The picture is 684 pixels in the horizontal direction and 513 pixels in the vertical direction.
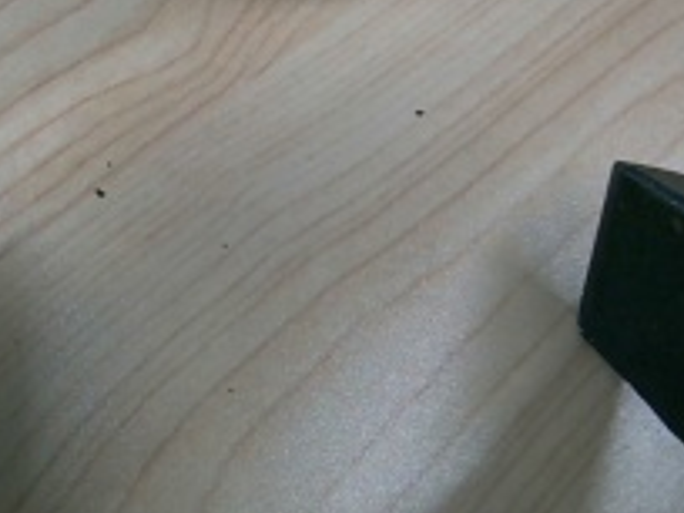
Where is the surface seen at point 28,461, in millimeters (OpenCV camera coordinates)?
(-40, 26, 88)

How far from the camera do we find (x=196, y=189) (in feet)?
0.346

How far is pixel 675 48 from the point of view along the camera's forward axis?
5.08 inches

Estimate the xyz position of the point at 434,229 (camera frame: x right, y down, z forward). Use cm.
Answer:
(1.3, -0.4, 11.0)

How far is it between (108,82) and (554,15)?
0.075 meters

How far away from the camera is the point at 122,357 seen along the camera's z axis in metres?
0.095

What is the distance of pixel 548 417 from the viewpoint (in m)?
0.102

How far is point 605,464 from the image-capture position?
0.101 m

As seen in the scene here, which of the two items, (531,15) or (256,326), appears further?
(531,15)

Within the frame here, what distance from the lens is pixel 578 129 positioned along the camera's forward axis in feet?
0.394

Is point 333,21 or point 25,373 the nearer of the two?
point 25,373

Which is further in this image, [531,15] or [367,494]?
[531,15]

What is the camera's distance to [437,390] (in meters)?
0.101

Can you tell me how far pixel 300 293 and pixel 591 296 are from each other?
0.124 ft

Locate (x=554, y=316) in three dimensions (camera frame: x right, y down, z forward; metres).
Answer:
(0.029, 0.008, 0.108)

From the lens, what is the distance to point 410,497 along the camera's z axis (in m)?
0.095

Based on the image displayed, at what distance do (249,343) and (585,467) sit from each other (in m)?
0.045

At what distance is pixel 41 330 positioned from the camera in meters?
0.094

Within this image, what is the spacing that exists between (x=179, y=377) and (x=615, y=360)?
0.181 feet

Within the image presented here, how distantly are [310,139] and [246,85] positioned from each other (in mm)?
14
